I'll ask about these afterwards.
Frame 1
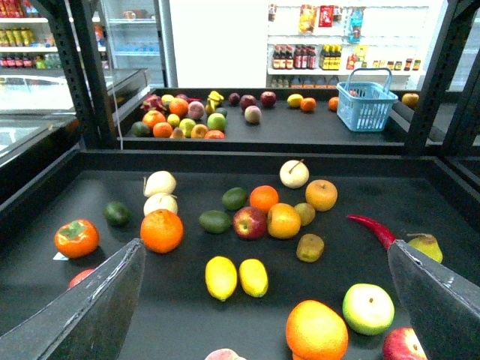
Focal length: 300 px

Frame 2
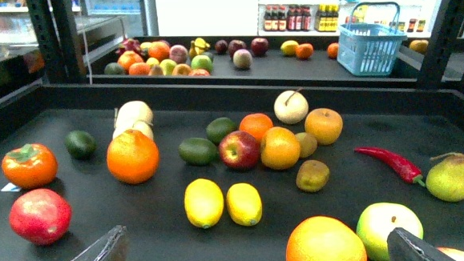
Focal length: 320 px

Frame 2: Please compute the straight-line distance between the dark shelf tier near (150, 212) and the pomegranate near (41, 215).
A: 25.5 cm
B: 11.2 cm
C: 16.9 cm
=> C
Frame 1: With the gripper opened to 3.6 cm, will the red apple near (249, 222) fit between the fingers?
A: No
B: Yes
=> A
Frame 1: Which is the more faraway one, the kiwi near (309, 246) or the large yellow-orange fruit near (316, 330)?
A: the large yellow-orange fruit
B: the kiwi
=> B
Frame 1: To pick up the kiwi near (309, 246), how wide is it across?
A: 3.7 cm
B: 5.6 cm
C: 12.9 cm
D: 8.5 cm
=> B
